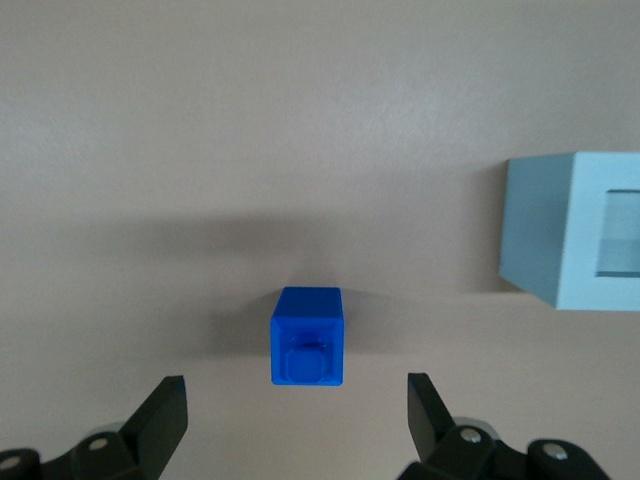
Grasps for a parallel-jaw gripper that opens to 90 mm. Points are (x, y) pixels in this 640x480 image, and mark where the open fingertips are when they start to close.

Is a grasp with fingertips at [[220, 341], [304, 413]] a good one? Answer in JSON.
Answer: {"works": false, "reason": "slips"}

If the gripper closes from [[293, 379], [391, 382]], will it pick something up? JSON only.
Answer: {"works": false, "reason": "slips"}

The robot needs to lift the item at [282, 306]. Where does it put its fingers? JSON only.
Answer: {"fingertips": [[259, 337], [359, 337]]}

